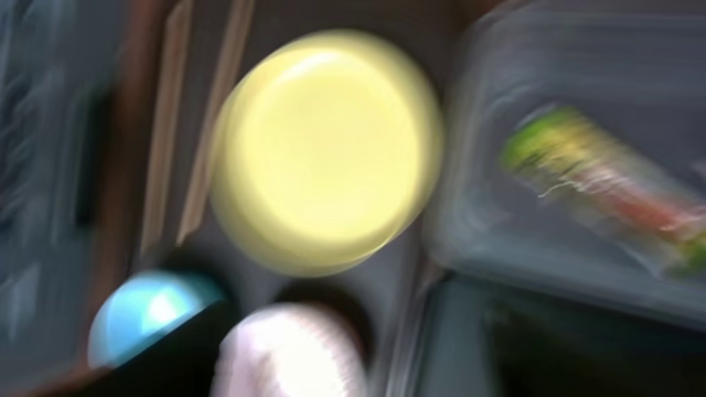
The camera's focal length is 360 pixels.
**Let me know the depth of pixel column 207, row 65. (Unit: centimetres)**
approximately 34.1 cm

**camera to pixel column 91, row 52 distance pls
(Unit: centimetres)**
approximately 34.7 cm

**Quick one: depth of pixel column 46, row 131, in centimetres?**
approximately 32.7 cm

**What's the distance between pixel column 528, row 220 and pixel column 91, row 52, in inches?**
approximately 16.7 in

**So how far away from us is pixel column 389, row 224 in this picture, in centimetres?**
approximately 28.8 cm

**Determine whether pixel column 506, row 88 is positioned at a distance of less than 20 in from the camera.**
yes

